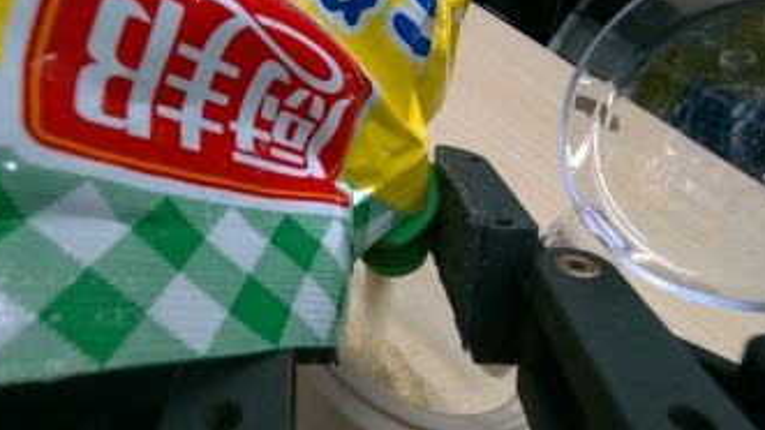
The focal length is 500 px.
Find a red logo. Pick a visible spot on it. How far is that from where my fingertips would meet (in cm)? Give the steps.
Where the fingertips would meet: pixel (383, 183), depth: about 11.2 cm
Red logo: pixel (195, 89), depth: about 5.7 cm
Ahead = object depth - fingertip depth = 5.7 - 11.2 = -5.5 cm
Right of the fingertips: about -2.5 cm
Down from the fingertips: about -1.4 cm
Distance = sqrt(ahead^2 + right^2 + down^2) = sqrt((-5.5)^2 + (-2.5)^2 + (-1.4)^2) = 6.2 cm
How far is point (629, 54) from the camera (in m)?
0.136
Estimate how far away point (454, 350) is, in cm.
22.2
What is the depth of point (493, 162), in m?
0.343
